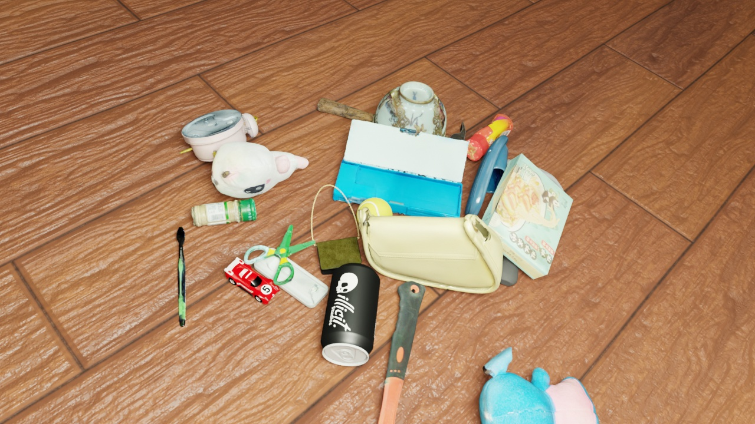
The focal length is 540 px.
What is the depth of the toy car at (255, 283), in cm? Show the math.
Edge pixels: (227, 265), (273, 296)
Physical size across the view ≈ 9.1 cm
Size in pixels = √((273 − 227)² + (296 − 265)²) = 55 px
Distance = focal length × physical size ÷ size in pixels = 540 × 9.1 ÷ 55 = 89.3 cm
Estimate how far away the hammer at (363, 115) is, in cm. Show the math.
Edge pixels: (316, 105), (466, 132)
Physical size across the view ≈ 33.4 cm
Size in pixels = √((466 − 316)² + (132 − 105)²) = 152 px
Distance = focal length × physical size ÷ size in pixels = 540 × 33.4 ÷ 152 = 118.7 cm
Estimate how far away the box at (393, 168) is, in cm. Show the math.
Edge pixels: (341, 162), (462, 186)
Physical size across the view ≈ 24.4 cm
Size in pixels = √((462 − 341)² + (186 − 162)²) = 123 px
Distance = focal length × physical size ÷ size in pixels = 540 × 24.4 ÷ 123 = 107.1 cm
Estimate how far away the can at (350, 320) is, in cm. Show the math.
Edge pixels: (360, 263), (343, 366)
Physical size across the view ≈ 16.3 cm
Size in pixels = √((360 − 343)² + (366 − 263)²) = 104 px
Distance = focal length × physical size ÷ size in pixels = 540 × 16.3 ÷ 104 = 84.6 cm
